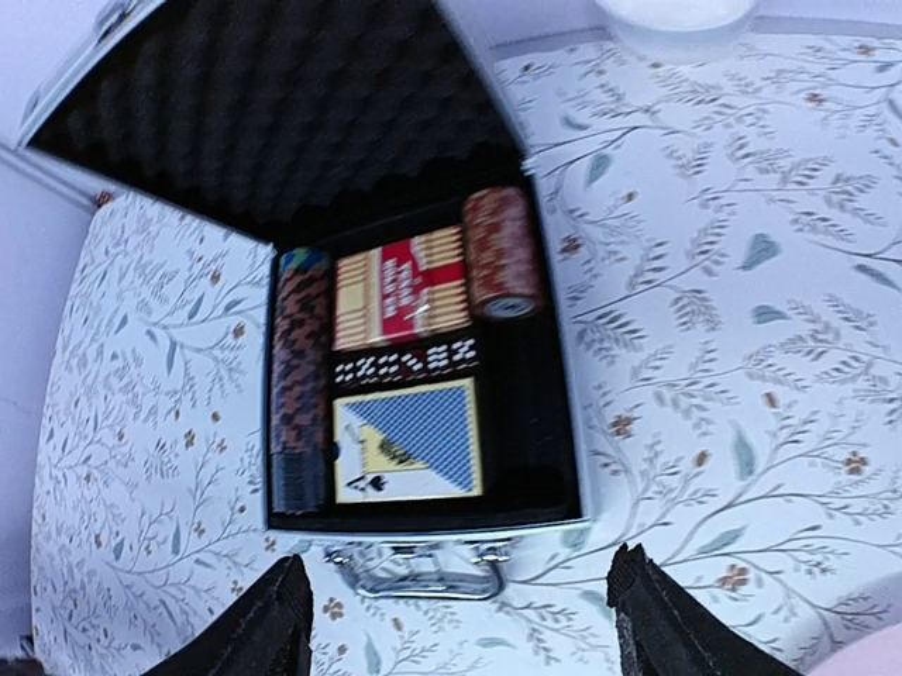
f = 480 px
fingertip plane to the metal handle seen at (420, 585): 4 in.
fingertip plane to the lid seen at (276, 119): 7 in.
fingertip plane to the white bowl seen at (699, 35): 9 in.
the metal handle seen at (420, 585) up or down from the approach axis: Down.
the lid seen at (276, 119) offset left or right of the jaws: 3 in to the left.
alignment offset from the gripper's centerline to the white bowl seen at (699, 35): 6 in to the right / 6 in up.
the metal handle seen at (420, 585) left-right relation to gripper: Left.
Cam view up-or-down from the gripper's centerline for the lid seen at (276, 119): Up.
